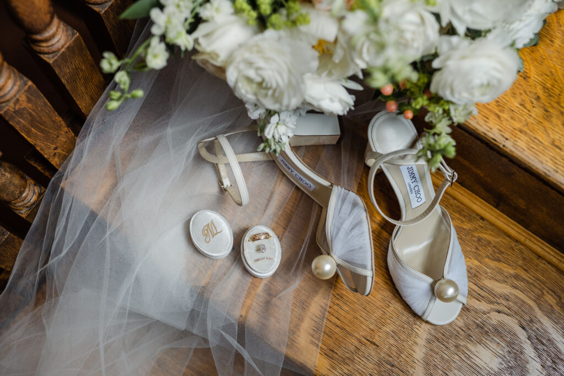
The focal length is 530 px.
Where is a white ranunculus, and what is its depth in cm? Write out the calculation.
Position in the image: (271, 70)
Opposite edges: (227, 77), (317, 64)
Size in pixels = √((317 - 227)² + (77 - 64)²) = 91 px
Real size ≈ 6.8 cm
Distance from the camera = focal length · real size / size in pixels = 530 · 6.8 / 91 = 39.6 cm
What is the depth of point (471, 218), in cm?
63.6
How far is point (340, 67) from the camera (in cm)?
42.2
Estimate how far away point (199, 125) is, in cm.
56.8
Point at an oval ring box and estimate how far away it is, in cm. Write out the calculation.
Position in the image: (260, 257)
Opposite edges: (256, 226), (265, 277)
Size in pixels = √((265 - 256)² + (277 - 226)²) = 52 px
Real size ≈ 5.6 cm
Distance from the camera = focal length · real size / size in pixels = 530 · 5.6 / 52 = 57.1 cm
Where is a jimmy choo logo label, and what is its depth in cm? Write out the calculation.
Position in the image: (413, 185)
Opposite edges: (407, 165), (418, 206)
Size in pixels = √((418 - 407)² + (206 - 165)²) = 42 px
Real size ≈ 4.8 cm
Distance from the camera = focal length · real size / size in pixels = 530 · 4.8 / 42 = 60.6 cm
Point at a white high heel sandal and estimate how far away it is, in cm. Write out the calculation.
Position in the image: (417, 224)
Opposite edges: (385, 111), (446, 322)
Size in pixels = √((446 - 385)² + (322 - 111)²) = 220 px
Real size ≈ 24.8 cm
Distance from the camera = focal length · real size / size in pixels = 530 · 24.8 / 220 = 59.7 cm
